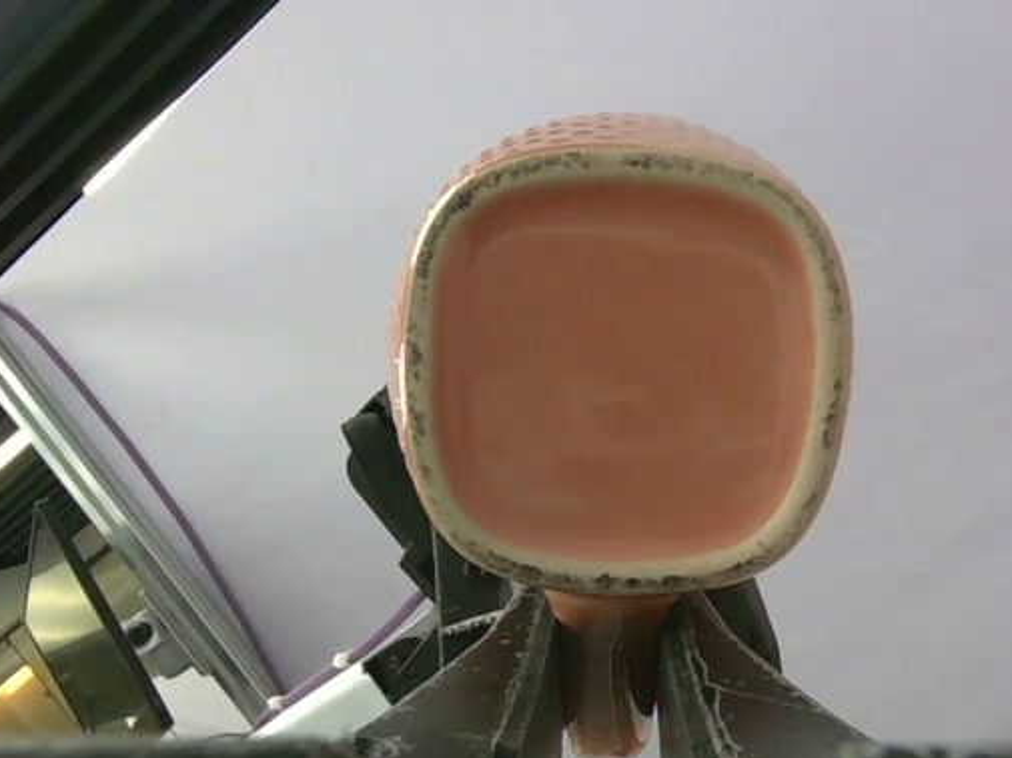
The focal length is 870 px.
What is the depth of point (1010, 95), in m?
0.677
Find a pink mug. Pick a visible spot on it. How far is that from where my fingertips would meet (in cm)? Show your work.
Where the fingertips would meet: at (611, 582), depth ≈ 15.0 cm
Pink mug: at (622, 380), depth ≈ 9.8 cm
Forward = object depth - fingertip depth = 9.8 - 15.0 = -5.2 cm
Right of the fingertips ≈ 0.2 cm
Down from the fingertips ≈ -2.9 cm
Total distance = √(forward² + right² + down²) = √((-5.2)² + 0.2² + (-2.9)²) = 6.0 cm
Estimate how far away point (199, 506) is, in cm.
81.5
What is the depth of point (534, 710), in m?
0.088
